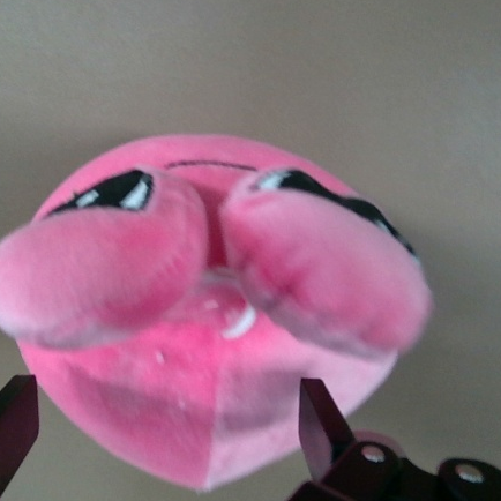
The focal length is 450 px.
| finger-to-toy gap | 36 millimetres |
